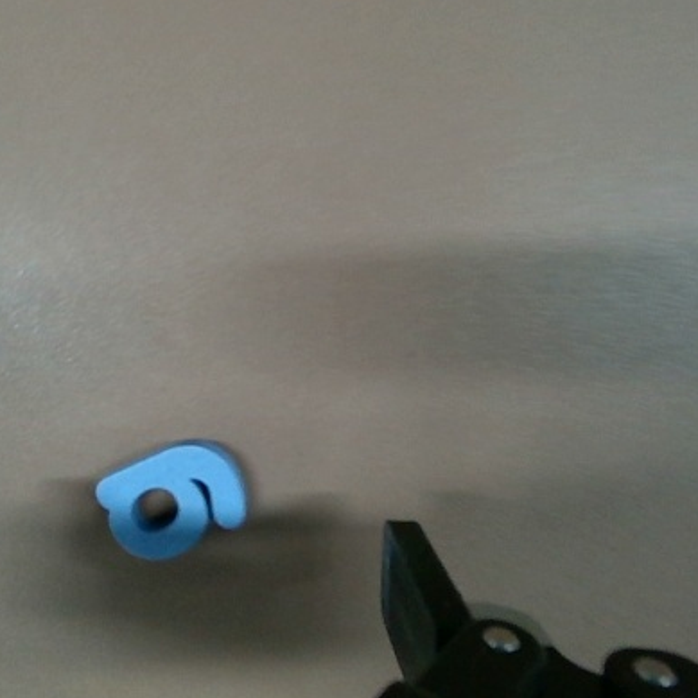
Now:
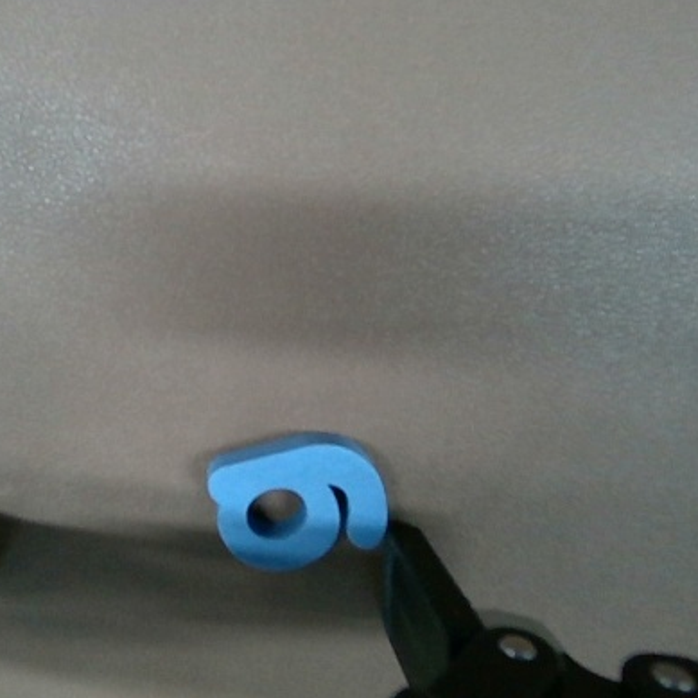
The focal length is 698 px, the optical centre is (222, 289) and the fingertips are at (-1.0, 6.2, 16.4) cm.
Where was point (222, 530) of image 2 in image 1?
[112, 528]
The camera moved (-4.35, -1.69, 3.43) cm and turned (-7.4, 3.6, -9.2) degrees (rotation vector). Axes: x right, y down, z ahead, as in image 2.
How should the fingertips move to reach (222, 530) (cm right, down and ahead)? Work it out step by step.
In image 1: (112, 528)
Lens distortion: small
Without the rotation = (112, 528) rotated by (7.4, -3.6, 9.2) degrees = (42, 410)
Shift in x = 42 - 222 = -180 px
Pixels from centre = 42 - 222 = -180 px
Depth = (focal length * move right - pixels from centre * move ahead) / shift = (698 * (-4.35) - (-180) * 3.43) / (-180) = (-3036.3 - (-617.4)) / (-180) = -2418.9 / (-180) = 13.4 cm
Right of the camera = (x - centre x) * depth / focal length = (222 - 222) * 13.4 / 698 = 0.0 cm
Down from the camera = (y - centre y) * depth / focal length = (530 - 289) * 13.4 / 698 = 4.6 cm
Offset = (right, down, depth) - fingertips = (0.0, 4.6, 13.4) - (-1.0, 6.2, 16.4) = (1.0, -1.6, -3.0) cm
Is that point where the fingertips would close? no
